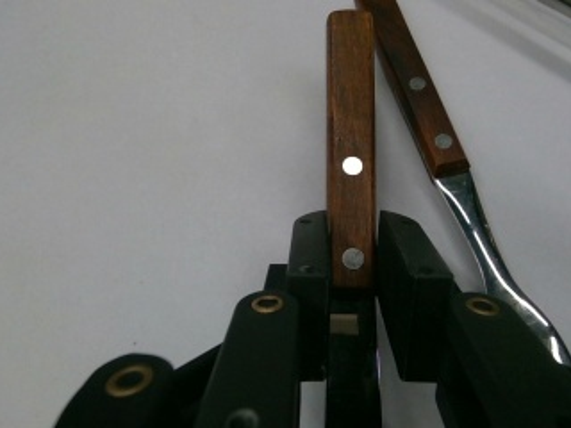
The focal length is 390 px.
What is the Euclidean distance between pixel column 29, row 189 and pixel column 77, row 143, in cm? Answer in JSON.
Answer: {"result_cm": 2.5}
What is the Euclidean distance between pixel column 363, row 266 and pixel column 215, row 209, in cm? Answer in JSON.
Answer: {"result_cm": 6.6}
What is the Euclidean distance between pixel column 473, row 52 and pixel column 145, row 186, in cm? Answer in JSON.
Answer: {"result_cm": 14.1}
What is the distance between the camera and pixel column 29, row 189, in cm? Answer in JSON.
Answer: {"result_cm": 15.4}
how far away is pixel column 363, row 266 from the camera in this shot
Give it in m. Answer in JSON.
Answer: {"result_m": 0.091}
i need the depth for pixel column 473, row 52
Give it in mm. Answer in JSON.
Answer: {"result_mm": 154}
